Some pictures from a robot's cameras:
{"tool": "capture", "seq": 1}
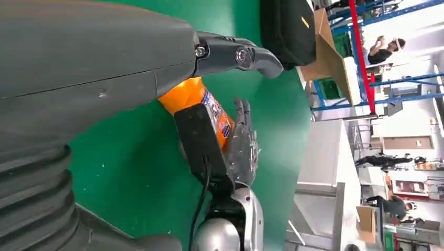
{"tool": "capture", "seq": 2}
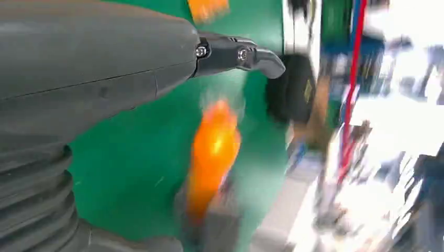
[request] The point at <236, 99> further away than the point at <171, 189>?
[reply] Yes
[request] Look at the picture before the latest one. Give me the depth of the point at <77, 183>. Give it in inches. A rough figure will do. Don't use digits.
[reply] Ten inches
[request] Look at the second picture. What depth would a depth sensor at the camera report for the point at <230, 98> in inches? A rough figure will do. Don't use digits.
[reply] Twenty-two inches
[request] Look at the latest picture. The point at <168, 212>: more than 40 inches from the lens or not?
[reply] No
